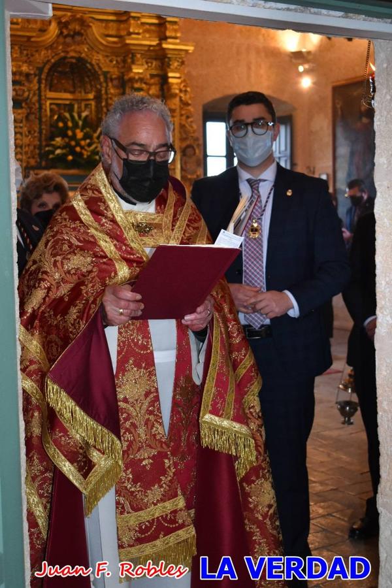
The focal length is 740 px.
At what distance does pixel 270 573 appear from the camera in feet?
9.76

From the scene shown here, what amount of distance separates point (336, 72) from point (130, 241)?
10439mm

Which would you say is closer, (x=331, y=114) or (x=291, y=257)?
(x=291, y=257)

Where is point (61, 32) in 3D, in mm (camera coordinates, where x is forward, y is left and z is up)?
(10344, 1888, 3680)

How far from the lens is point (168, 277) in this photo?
2.36 m

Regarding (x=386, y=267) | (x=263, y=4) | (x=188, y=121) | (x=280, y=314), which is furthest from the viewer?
(x=188, y=121)

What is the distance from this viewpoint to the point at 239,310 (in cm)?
318

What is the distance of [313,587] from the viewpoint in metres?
3.41

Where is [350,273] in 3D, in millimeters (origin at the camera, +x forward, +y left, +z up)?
(3328, -699, 93)

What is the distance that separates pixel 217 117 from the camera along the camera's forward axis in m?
12.0

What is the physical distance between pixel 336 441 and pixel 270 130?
10.7ft

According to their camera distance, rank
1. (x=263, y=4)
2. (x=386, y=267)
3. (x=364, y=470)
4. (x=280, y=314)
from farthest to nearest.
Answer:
1. (x=364, y=470)
2. (x=280, y=314)
3. (x=386, y=267)
4. (x=263, y=4)

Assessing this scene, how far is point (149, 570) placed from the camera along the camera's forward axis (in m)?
2.75

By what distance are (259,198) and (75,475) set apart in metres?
1.52

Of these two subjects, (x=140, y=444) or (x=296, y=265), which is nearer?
(x=140, y=444)

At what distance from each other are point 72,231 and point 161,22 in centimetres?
891

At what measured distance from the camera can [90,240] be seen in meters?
2.67

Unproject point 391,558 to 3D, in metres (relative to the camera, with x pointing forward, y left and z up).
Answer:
(2.46, -0.65, -0.88)

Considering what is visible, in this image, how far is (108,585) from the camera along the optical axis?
8.84ft

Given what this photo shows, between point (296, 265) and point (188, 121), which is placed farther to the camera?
point (188, 121)

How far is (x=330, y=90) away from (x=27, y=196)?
8923mm

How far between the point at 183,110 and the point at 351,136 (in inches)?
115

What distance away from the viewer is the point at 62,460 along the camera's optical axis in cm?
258
